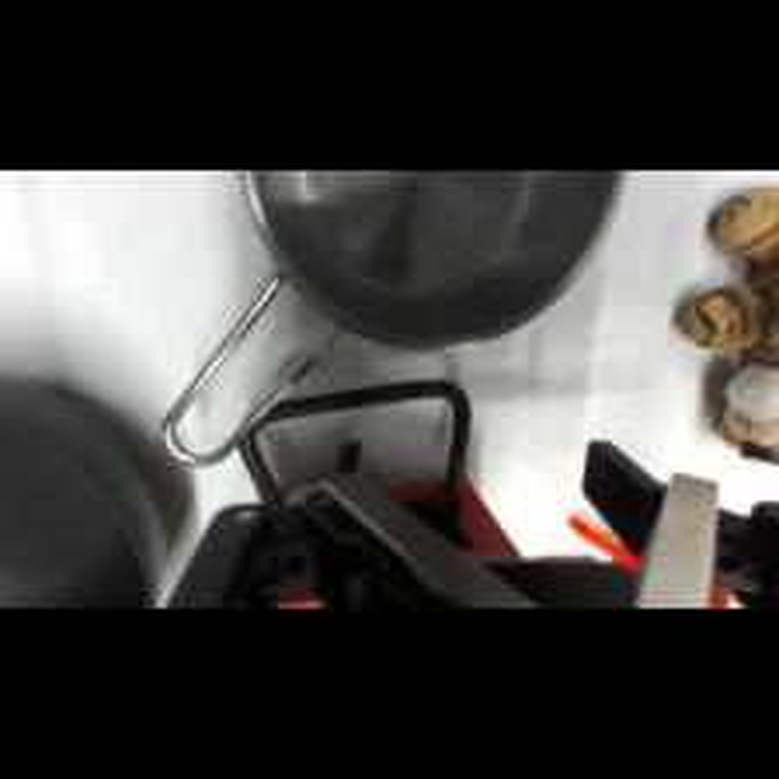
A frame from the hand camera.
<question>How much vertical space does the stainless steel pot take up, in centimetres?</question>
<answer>5.6</answer>
